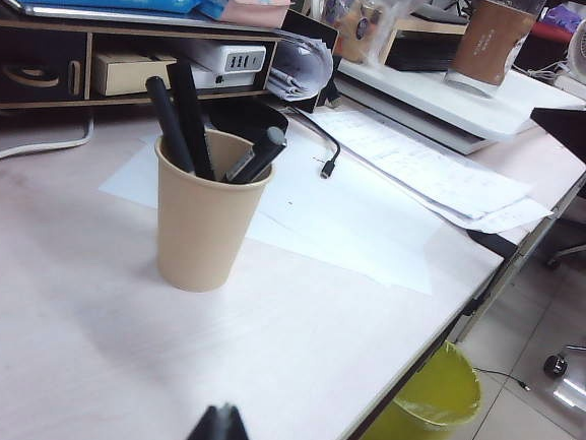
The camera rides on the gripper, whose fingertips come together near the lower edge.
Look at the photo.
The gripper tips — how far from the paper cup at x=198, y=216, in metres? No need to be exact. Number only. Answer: 0.19
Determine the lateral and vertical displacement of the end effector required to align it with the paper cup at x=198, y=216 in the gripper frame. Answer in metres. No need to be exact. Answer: 0.04 left and 0.04 down
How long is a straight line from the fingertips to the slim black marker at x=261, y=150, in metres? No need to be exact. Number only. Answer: 0.18
